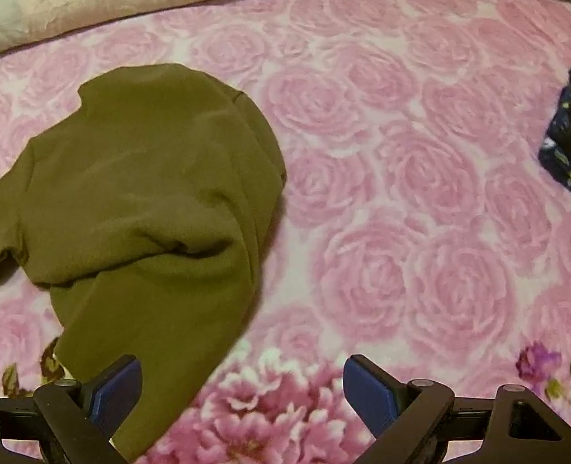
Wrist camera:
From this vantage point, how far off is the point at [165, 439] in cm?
around 34.8 cm

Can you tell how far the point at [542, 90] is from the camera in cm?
around 53.3 cm

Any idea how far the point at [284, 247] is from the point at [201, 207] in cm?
around 9.5 cm

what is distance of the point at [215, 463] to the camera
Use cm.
around 33.8 cm

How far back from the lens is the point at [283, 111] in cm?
around 51.7 cm

